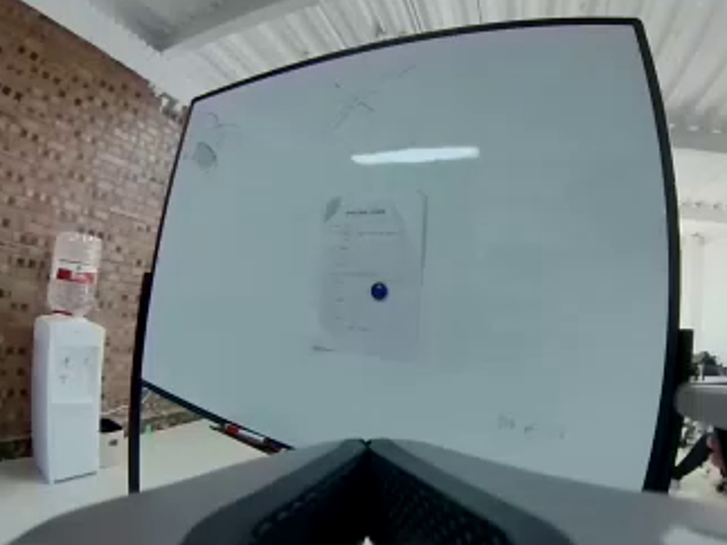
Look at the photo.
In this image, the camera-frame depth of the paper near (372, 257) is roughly 590mm.
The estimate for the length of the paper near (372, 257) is 275mm.
